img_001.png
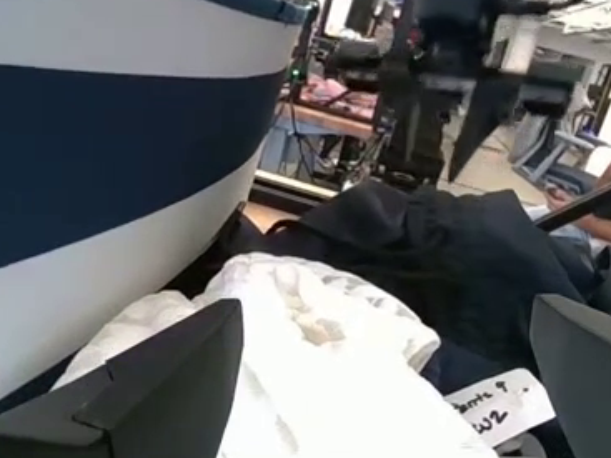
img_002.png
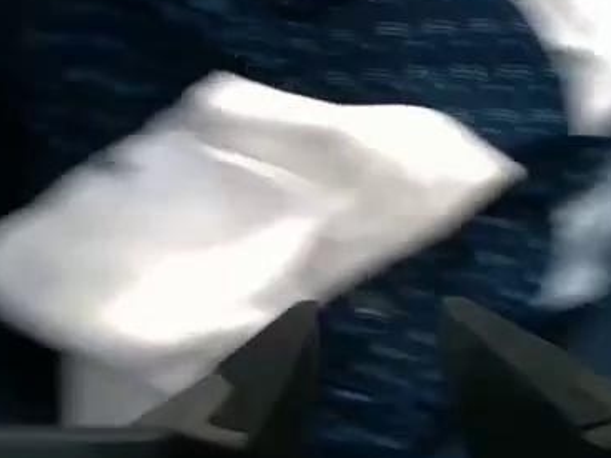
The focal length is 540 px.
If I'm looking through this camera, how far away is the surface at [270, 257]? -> 7.5 inches
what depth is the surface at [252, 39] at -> 8.0 inches
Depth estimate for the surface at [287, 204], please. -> 7.6 inches
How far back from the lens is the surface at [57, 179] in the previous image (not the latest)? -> 6.9 inches
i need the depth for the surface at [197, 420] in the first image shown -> 3.3 inches
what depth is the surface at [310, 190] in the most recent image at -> 7.5 inches
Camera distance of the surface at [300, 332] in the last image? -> 3.4 inches
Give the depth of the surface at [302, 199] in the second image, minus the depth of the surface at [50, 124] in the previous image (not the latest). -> 1.2 inches
